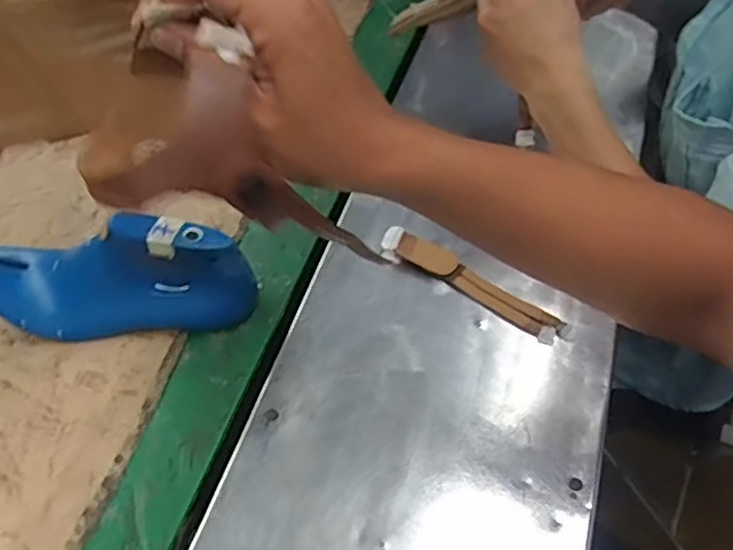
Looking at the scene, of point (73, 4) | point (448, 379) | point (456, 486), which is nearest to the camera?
point (73, 4)

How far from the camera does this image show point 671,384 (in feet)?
2.406

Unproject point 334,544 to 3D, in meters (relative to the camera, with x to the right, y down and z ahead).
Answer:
(-0.024, 0.206, 0.466)

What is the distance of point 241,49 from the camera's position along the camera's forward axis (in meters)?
0.341

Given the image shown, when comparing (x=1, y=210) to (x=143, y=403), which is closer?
(x=143, y=403)

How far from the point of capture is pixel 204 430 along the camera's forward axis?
1.769ft

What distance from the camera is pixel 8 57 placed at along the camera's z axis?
39.5 centimetres

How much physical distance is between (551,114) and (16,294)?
50.5 centimetres

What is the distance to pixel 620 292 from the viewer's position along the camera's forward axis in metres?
0.383

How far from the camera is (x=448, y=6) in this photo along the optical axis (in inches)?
28.60

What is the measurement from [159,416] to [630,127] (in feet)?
1.975

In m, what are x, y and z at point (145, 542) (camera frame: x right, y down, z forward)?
(-0.169, 0.207, 0.479)

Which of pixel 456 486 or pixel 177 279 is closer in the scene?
pixel 456 486

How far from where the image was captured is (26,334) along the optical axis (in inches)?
24.76

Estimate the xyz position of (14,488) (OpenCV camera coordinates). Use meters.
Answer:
(-0.287, 0.177, 0.522)

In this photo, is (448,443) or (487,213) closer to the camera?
(487,213)

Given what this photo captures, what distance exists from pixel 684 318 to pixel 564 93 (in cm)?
27.1

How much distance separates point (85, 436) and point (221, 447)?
0.392ft

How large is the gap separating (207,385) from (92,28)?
29.7 cm

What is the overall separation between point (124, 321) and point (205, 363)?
9.0cm

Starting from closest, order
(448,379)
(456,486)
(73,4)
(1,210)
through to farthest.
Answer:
1. (73,4)
2. (456,486)
3. (448,379)
4. (1,210)

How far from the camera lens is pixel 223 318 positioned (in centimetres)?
60.7

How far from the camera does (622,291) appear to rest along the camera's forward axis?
38.1 centimetres
